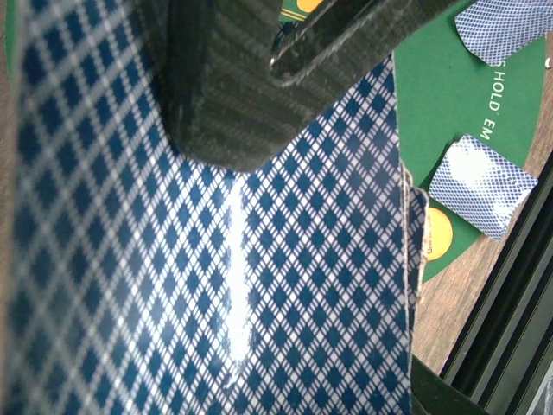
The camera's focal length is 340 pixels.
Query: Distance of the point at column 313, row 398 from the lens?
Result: around 5.0 cm
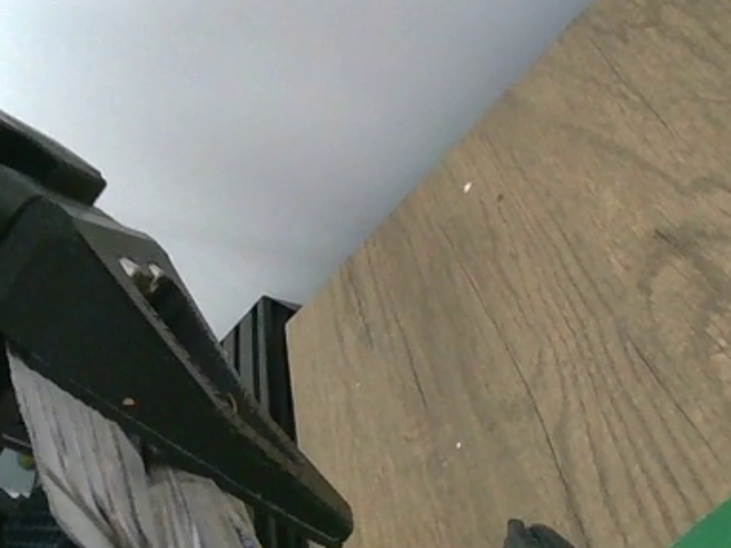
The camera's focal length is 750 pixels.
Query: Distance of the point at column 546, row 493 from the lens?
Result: around 35.0 cm
